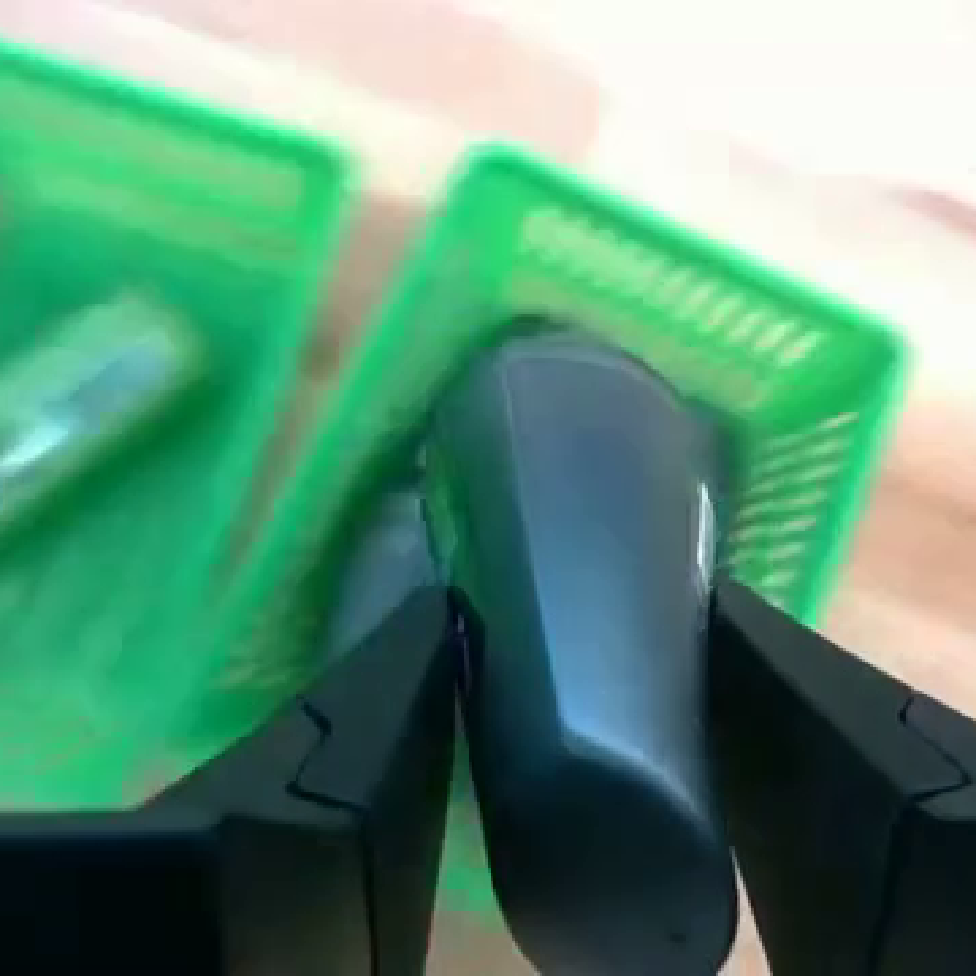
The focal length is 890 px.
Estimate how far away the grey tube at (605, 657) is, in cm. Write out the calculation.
Physical span ≈ 2.4 cm
Edges: (466, 674), (703, 646)
Apparent span = √((703 − 466)² + (674 − 646)²) = 239 px
Depth = focal length × physical span / apparent span = 890 × 2.4 / 239 = 8.9 cm
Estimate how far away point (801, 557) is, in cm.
19.8
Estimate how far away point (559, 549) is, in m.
0.092
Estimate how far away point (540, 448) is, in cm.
10.5
